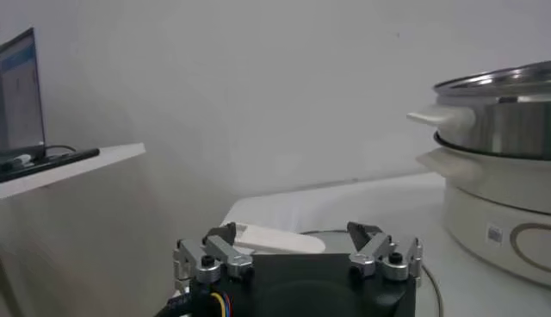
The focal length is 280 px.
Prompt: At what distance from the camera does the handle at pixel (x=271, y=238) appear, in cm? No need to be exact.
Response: 36 cm

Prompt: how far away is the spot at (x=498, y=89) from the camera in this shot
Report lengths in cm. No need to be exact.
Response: 28 cm

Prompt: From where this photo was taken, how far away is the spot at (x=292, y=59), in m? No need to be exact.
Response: 0.68 m

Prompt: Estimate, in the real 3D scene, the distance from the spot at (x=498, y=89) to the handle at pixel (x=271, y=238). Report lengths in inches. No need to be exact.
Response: 12 in

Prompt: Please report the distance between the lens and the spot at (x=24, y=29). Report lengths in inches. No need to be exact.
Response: 30 in

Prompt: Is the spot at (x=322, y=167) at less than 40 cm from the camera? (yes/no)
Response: No

